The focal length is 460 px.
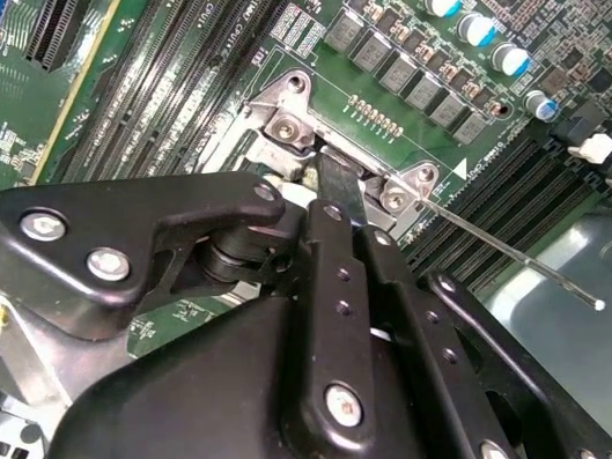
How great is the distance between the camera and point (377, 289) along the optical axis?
108 millimetres

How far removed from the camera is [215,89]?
14.2cm

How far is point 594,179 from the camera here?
15.1cm

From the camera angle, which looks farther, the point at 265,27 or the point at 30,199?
the point at 265,27

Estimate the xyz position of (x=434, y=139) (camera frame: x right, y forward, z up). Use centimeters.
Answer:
(4.3, 15.6, 3.1)

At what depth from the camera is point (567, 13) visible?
0.14 metres

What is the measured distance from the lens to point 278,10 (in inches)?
5.16

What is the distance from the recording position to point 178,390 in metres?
0.06

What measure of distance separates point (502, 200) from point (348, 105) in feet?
0.22

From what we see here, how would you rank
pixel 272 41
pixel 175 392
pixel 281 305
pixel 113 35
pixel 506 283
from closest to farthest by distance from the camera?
pixel 175 392 → pixel 281 305 → pixel 113 35 → pixel 272 41 → pixel 506 283

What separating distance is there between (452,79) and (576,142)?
0.135 ft

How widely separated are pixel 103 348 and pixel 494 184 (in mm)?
140

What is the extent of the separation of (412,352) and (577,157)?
0.337ft

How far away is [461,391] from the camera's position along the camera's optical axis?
3.03 inches

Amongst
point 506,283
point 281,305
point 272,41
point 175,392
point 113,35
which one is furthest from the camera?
point 506,283

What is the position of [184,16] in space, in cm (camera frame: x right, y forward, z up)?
(-3.5, 12.9, 6.2)

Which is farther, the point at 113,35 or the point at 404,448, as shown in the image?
the point at 113,35

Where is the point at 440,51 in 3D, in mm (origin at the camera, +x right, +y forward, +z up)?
(41, 139, 54)

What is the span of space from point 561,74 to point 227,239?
11.6 cm

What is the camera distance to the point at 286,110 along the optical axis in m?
0.14

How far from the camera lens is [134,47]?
13.3cm

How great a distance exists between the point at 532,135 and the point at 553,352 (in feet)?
0.26

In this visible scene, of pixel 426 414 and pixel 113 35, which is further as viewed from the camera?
pixel 113 35
